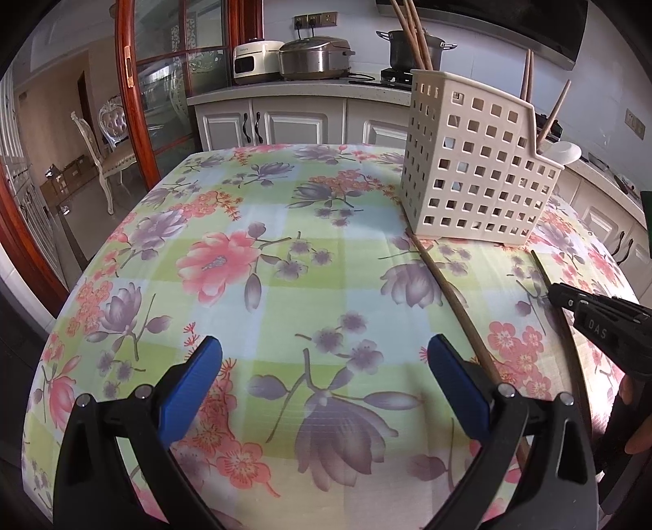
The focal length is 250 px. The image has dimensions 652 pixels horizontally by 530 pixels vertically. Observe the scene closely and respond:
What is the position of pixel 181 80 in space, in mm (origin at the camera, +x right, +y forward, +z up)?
(-751, 882, 985)

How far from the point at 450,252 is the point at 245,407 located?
20.4 cm

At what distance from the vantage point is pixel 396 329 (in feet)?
0.516

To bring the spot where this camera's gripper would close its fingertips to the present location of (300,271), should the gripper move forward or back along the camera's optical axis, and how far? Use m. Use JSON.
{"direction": "forward", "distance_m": 0.062}

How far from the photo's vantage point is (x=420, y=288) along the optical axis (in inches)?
7.15

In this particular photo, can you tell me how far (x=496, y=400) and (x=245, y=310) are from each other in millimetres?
155

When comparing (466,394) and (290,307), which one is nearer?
(466,394)

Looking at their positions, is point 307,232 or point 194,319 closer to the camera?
point 194,319

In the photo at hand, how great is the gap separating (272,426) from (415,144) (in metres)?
0.242

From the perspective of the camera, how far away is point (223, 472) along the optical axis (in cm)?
9.2

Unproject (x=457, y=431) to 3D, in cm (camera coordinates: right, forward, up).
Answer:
(7.6, 10.6, -9.3)

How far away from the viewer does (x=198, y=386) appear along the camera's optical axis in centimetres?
8.6

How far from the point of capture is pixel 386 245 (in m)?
0.216

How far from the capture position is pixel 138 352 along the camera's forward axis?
13.7 centimetres

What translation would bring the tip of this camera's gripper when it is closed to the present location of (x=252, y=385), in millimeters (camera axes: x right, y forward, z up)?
(-42, 0, -33)

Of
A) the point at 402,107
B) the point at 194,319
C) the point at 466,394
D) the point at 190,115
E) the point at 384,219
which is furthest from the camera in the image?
the point at 190,115

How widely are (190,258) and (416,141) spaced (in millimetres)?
230

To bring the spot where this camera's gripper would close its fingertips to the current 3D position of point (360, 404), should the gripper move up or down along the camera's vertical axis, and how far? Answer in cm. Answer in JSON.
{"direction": "down", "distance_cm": 4.0}

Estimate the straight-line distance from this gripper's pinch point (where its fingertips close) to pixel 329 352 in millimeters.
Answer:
23

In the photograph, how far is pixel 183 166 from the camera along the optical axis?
1.220ft

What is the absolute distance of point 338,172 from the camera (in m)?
0.322

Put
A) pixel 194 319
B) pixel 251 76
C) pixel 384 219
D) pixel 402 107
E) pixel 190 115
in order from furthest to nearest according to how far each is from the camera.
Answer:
1. pixel 190 115
2. pixel 251 76
3. pixel 402 107
4. pixel 384 219
5. pixel 194 319

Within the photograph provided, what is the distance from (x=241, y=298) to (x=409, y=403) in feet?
0.434

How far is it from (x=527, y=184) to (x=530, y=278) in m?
0.091

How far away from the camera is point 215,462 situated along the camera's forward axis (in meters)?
0.095

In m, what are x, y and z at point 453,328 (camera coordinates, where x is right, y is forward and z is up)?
(0.089, 0.156, -0.042)

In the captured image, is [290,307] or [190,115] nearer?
[290,307]
